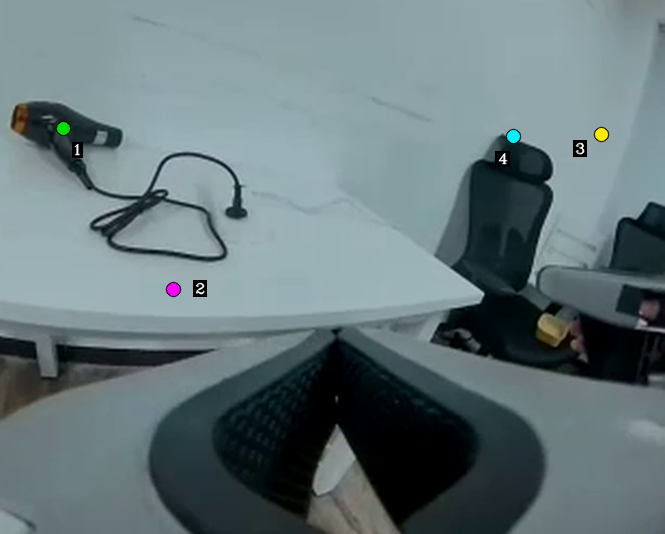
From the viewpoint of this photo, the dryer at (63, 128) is 19.7 in away.
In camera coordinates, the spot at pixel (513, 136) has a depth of 54.7 in.
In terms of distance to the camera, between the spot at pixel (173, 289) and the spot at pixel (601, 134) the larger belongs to the spot at pixel (601, 134).
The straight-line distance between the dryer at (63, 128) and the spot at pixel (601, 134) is 114.8 in.
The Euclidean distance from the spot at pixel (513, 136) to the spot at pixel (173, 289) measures 64.2 in.
